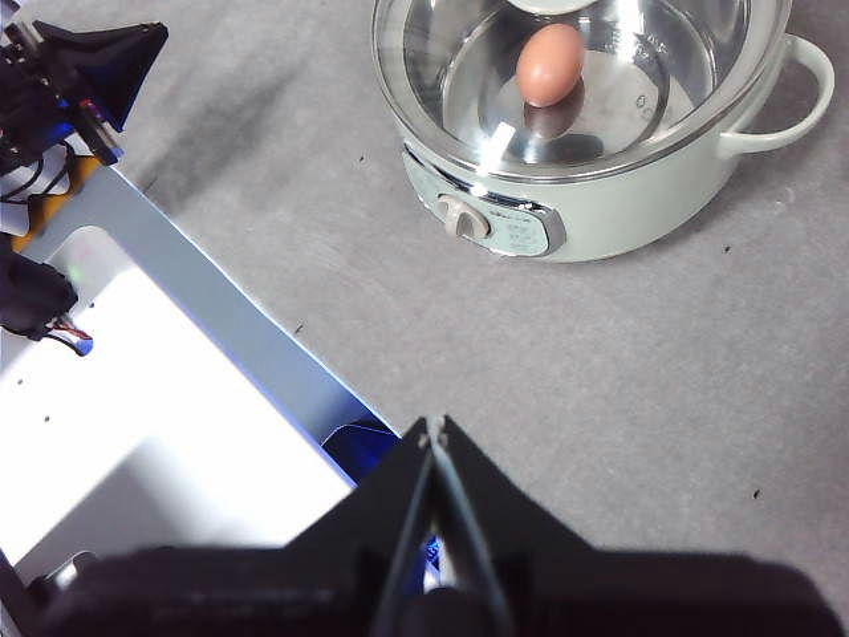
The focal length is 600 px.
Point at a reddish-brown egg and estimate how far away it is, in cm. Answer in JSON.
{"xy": [551, 64], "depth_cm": 40.7}
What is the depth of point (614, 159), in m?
0.320
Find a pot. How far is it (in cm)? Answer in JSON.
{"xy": [624, 186], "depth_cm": 33.0}
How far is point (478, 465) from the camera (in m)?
0.105
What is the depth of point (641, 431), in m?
0.404
